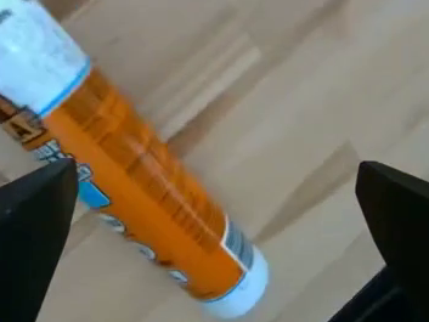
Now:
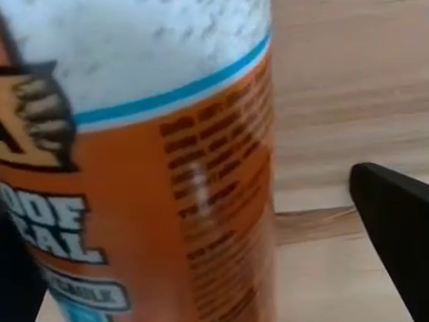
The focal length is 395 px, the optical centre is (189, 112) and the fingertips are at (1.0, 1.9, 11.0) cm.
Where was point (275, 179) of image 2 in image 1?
[147, 117]
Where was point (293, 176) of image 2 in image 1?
[162, 116]
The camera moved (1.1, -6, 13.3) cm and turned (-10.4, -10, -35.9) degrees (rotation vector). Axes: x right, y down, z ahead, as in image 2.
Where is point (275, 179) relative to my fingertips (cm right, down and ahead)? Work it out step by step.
Same point in image 1: (147, 117)
Lens distortion: small
With the camera's turn undone = (147, 117) rotated by (10.4, 10, 35.9) degrees = (239, 44)
Disparity in y = 44 − 179 = -135 px
Pixels from centre = 44 − 112 = -68 px
Depth = (focal length × move down − pixels from centre × move ahead) / disparity = (395 × (-6) − (-68) × 13.3) / (-135) = (-2370 − (-904.4)) / (-135) = -1465.6 / (-135) = 10.9 cm
Right of the camera = (x − centre x) × depth / focal length = (275 − 189) × 10.9 / 395 = 2.4 cm
Down from the camera = (y − centre y) × depth / focal length = (179 − 112) × 10.9 / 395 = 1.8 cm
Offset = (right, down, depth) − fingertips = (2.4, 1.8, 10.9) − (1.0, 1.9, 11.0) = (1.4, -0.1, -0.1) cm
Would closing now pinch that exact spot? yes
